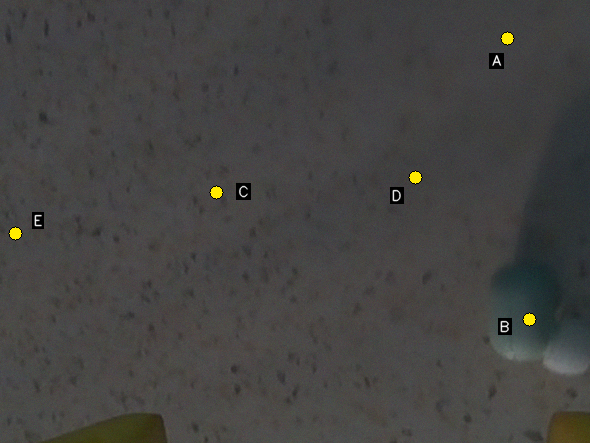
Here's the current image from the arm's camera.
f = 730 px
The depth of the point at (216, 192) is 20.4 cm.
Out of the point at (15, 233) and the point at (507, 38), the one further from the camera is the point at (15, 233).
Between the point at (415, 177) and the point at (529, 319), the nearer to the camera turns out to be the point at (529, 319).
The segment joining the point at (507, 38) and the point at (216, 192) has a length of 8.8 cm.
